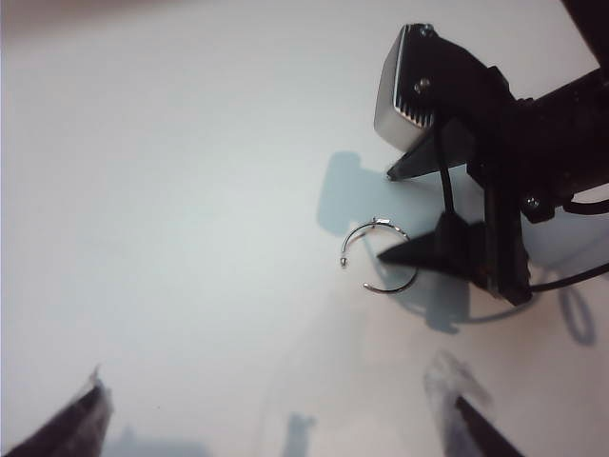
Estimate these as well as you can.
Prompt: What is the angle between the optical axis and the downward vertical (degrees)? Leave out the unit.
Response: 33

